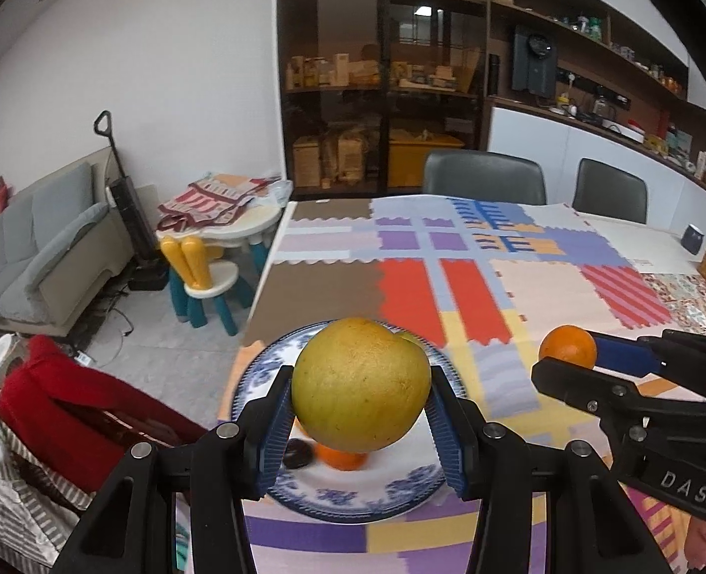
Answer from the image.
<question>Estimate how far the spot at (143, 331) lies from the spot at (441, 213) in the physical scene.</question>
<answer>152.3 centimeters</answer>
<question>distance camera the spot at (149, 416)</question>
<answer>32.2 centimeters</answer>
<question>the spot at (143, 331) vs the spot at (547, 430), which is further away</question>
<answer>the spot at (143, 331)</answer>
